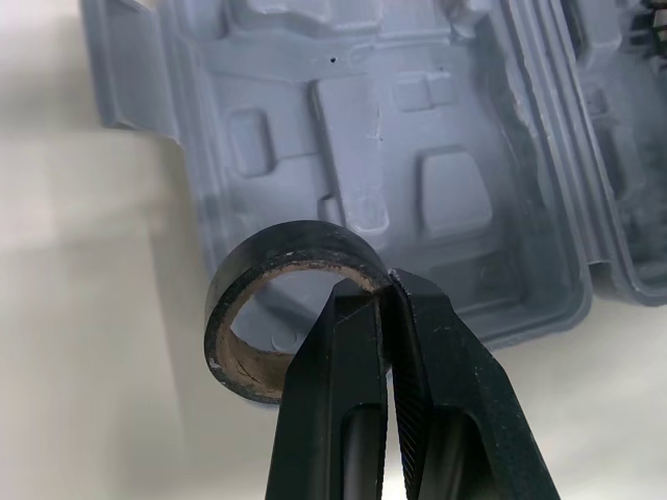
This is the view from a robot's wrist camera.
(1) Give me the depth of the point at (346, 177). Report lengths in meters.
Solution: The depth is 0.133 m.
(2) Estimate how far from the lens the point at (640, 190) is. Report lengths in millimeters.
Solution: Maybe 157 mm.
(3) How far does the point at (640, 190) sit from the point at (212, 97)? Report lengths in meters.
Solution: That's roughly 0.163 m.
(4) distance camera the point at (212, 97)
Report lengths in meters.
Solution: About 0.129 m from the camera.
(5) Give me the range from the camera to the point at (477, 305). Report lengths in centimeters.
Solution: The depth is 13.8 cm.
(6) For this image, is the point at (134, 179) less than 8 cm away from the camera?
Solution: Nope
